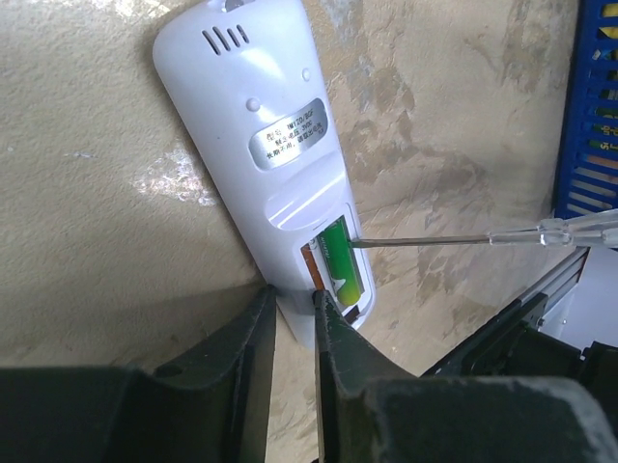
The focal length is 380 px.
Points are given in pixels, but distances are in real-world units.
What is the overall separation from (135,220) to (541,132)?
12.55 inches

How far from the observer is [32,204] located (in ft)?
0.296

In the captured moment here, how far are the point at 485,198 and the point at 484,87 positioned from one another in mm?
83

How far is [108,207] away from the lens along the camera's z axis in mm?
102

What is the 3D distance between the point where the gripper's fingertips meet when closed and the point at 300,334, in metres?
0.021

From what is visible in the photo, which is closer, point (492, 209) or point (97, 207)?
point (97, 207)

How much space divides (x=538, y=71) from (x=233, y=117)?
25.8 centimetres

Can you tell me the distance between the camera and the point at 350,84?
5.81 inches

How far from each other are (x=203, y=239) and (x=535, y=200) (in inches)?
13.24

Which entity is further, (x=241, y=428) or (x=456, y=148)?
(x=456, y=148)

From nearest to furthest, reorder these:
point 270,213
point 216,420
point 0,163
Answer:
point 216,420
point 0,163
point 270,213

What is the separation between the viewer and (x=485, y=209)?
0.279 m

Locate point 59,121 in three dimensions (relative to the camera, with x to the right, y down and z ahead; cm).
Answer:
(-6.1, -2.7, 8.9)

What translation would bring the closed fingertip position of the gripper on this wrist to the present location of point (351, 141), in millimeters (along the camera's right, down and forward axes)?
(23, -64, 11)

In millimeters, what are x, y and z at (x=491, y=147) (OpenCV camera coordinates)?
(118, -59, 251)

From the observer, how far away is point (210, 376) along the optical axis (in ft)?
0.221

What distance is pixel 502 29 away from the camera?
213 millimetres

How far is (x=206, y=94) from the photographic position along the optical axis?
0.315 ft

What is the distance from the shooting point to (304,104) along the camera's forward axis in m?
0.111

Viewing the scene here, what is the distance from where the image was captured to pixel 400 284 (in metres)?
0.227

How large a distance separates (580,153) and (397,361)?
25.9 cm

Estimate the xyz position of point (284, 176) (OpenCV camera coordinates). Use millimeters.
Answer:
(-9, -18, 115)

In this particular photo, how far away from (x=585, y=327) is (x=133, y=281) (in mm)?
730

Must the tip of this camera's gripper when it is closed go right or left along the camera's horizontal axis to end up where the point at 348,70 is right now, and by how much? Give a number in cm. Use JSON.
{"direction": "right", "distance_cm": 2.1}

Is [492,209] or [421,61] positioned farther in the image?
[492,209]

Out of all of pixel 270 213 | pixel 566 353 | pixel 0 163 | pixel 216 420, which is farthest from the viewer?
pixel 566 353

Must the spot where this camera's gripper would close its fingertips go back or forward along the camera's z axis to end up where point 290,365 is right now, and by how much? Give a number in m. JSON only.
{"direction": "forward", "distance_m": 0.031}
